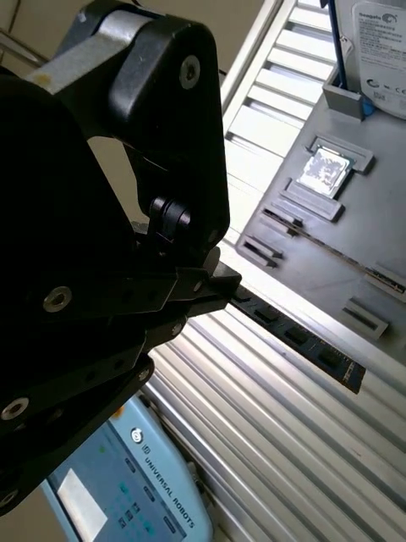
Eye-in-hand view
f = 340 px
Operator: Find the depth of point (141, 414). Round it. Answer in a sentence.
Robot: It's 36 cm away.
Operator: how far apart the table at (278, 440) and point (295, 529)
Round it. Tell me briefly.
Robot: Roughly 8 cm in a straight line.
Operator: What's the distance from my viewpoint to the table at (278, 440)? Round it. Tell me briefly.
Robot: Looks like 33 cm.
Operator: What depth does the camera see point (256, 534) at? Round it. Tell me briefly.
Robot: 34 cm, roughly.
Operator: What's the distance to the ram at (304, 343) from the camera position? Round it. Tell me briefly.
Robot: About 15 cm from the camera.
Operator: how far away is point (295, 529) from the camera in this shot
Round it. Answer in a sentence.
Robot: I'd estimate 32 cm.
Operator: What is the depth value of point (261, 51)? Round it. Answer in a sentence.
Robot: That's 35 cm.
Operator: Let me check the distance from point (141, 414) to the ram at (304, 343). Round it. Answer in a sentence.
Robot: My estimate is 27 cm.
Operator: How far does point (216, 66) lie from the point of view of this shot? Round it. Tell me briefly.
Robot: Approximately 8 cm.
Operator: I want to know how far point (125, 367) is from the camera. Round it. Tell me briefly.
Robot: Looks like 10 cm.
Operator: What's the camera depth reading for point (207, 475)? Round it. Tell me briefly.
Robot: Roughly 36 cm.
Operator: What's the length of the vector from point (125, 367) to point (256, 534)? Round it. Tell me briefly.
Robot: About 35 cm apart.
